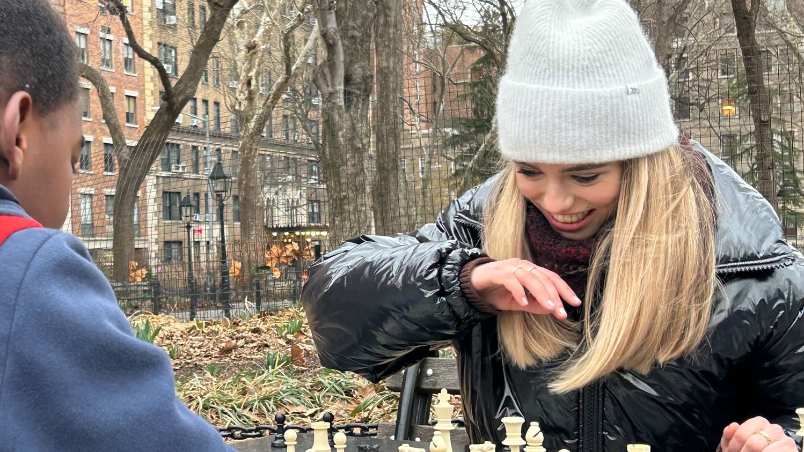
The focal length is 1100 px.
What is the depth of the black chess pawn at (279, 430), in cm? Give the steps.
Edges: (278, 411), (278, 449)
True span ≈ 9.5 cm
Apparent span = 449 - 411 = 38 px
Distance from the camera = focal length × true span / apparent span = 1100 × 9.5 / 38 = 275.0 cm
